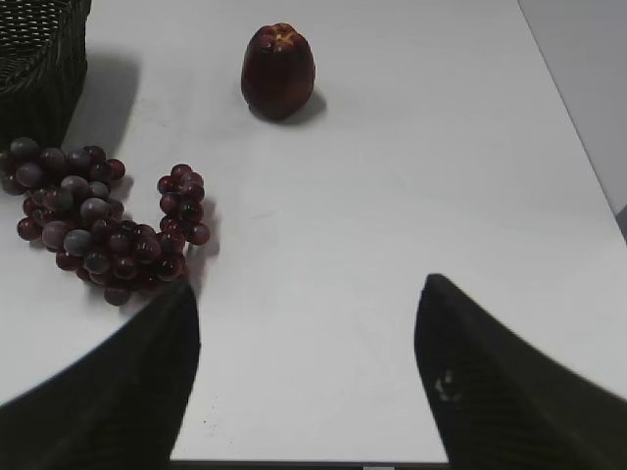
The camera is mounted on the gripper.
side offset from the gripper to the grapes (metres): 0.157 to the left
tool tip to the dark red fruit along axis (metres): 0.388
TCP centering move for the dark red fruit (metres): 0.024 to the left, 0.009 up
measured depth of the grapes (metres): 0.365
